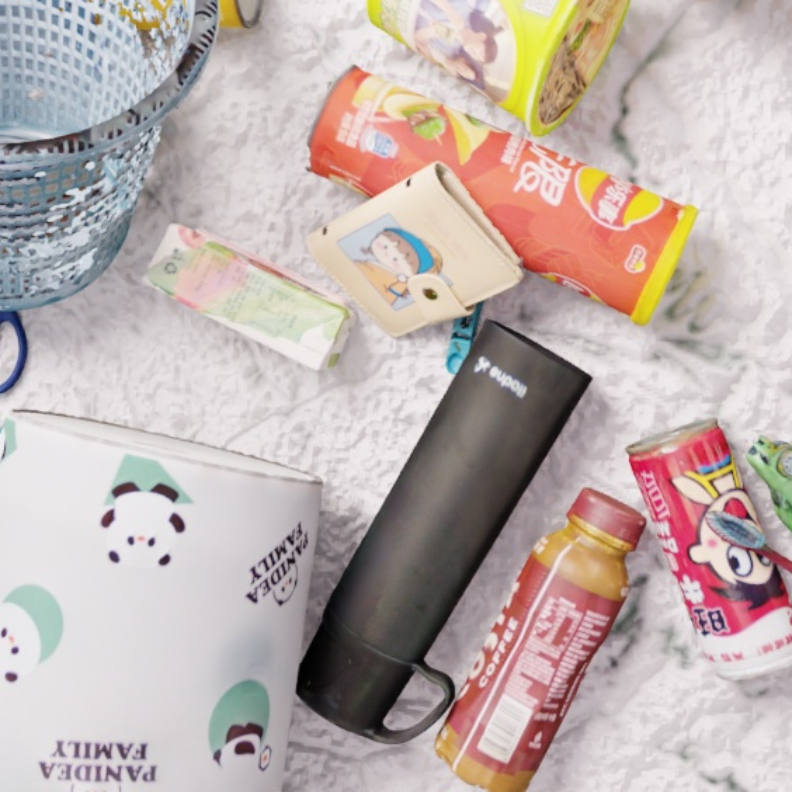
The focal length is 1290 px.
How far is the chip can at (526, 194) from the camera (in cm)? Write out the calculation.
Edge pixels: (315, 120), (675, 269)
Real span across the view ~ 22.2 cm
Span in the image = sqrt((675 - 315)**2 + (269 - 120)**2) = 390 px
Distance = focal length * real span / span in the image = 1290 * 22.2 / 390 = 73.4 cm
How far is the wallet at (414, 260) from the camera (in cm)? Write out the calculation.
Edge pixels: (346, 294), (484, 212)
Real span across the view ~ 9.1 cm
Span in the image = sqrt((484 - 346)**2 + (294 - 212)**2) = 161 px
Distance = focal length * real span / span in the image = 1290 * 9.1 / 161 = 72.9 cm
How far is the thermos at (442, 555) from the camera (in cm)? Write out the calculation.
Edge pixels: (525, 335), (351, 732)
Real span across the view ~ 24.8 cm
Span in the image = sqrt((525 - 351)**2 + (732 - 335)**2) = 433 px
Distance = focal length * real span / span in the image = 1290 * 24.8 / 433 = 73.9 cm
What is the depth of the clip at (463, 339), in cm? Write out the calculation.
Edge pixels: (475, 305), (452, 374)
Real span across the view ~ 4.3 cm
Span in the image = sqrt((475 - 452)**2 + (374 - 305)**2) = 73 px
Distance = focal length * real span / span in the image = 1290 * 4.3 / 73 = 76.0 cm
